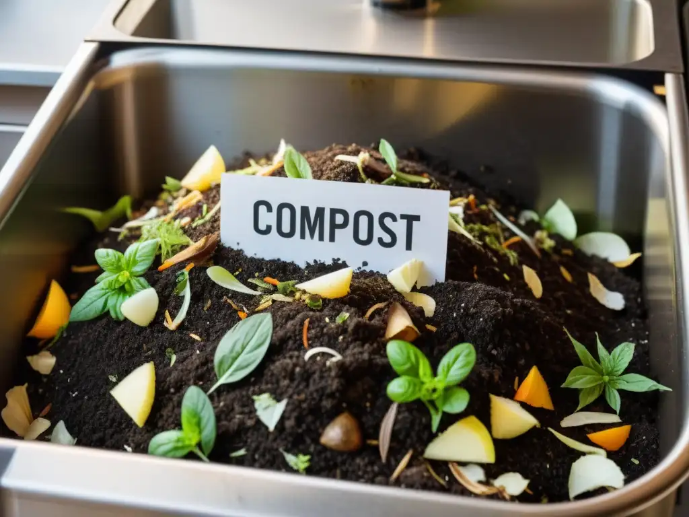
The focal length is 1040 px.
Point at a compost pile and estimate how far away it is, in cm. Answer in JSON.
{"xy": [362, 347], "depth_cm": 62.9}
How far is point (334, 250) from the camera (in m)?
0.700
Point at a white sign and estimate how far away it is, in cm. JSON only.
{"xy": [336, 221], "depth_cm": 69.3}
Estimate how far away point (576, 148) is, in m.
0.841
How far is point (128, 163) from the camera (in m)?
0.883
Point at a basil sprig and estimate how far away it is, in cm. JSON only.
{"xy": [606, 374], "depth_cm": 67.6}
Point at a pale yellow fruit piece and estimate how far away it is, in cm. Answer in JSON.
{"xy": [463, 443], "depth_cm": 60.3}
